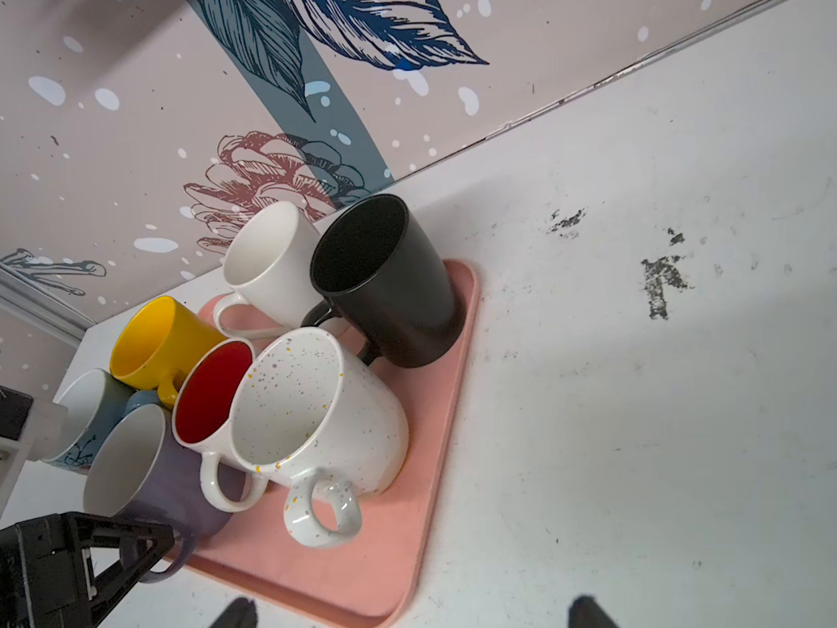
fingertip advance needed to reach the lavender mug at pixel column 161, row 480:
7.7 inches
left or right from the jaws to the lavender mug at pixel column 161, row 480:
left
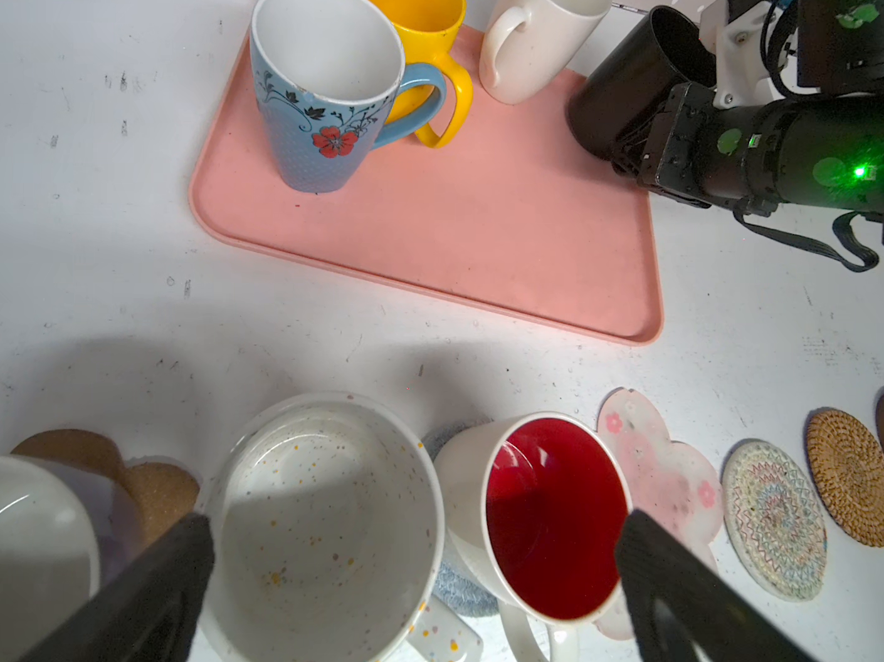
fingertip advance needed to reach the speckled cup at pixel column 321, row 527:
3.4 inches
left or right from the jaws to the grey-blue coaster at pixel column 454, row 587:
right
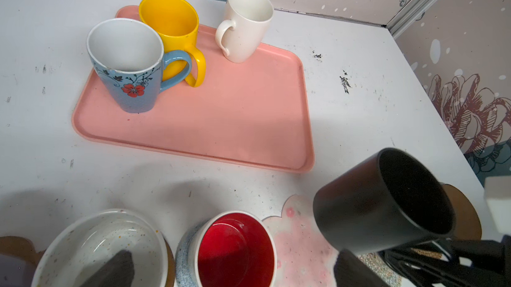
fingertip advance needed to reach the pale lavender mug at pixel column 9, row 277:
1.8 inches
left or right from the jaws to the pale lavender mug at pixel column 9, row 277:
left
